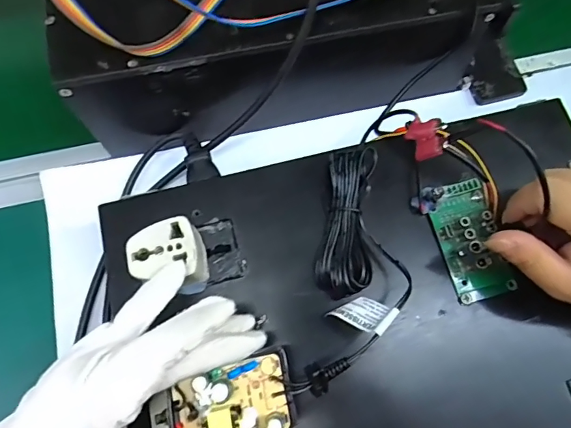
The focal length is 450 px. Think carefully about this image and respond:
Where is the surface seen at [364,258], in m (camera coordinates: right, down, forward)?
(0.049, 0.027, 0.278)

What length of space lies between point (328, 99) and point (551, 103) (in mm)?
183

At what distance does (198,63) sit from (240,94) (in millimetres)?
61

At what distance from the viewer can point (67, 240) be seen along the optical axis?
36.5 centimetres

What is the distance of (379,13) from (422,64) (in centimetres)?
7.8

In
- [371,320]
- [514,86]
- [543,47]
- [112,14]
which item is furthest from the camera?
[543,47]

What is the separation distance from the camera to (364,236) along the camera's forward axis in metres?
0.29

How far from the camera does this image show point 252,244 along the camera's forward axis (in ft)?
1.07

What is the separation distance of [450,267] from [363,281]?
0.07 m

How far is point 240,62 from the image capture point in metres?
0.34

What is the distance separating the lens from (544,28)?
115.2cm

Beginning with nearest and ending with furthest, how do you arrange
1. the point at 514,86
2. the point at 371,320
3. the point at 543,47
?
the point at 371,320 < the point at 514,86 < the point at 543,47

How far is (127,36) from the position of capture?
33.0 centimetres

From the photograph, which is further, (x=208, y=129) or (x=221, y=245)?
(x=208, y=129)

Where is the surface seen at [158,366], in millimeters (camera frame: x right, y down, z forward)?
(-53, 64, 200)

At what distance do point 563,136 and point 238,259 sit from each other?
257mm

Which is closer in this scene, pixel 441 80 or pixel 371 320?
pixel 371 320

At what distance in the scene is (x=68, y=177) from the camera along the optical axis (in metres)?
0.38

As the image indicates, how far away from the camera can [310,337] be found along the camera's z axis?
1.054 feet

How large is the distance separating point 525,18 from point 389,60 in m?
1.08

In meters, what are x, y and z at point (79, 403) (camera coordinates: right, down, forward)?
(-0.082, 0.076, 0.195)

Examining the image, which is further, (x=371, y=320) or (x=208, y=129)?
(x=208, y=129)

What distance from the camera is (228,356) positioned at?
22.3cm
